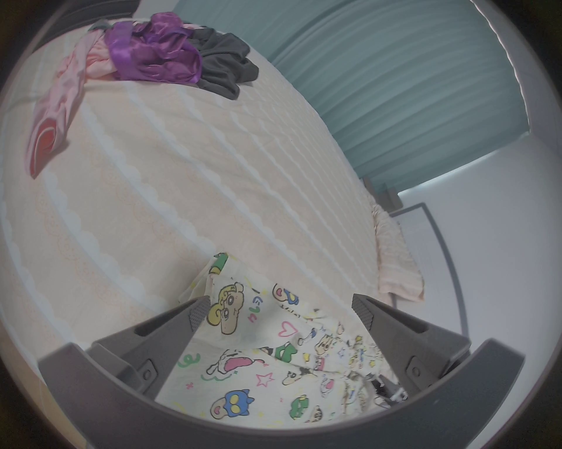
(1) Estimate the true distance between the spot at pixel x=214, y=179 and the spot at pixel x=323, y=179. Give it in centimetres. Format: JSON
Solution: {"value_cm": 38.3}
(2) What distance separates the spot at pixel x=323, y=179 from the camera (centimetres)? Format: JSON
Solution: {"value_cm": 48.3}
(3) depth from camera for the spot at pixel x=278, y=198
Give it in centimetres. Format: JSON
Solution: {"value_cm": 27.5}
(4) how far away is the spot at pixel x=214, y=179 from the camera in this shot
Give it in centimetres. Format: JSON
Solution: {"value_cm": 19.2}
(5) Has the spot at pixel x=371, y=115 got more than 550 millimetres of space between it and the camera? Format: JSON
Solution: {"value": true}
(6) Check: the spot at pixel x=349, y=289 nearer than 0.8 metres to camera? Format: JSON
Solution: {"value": true}
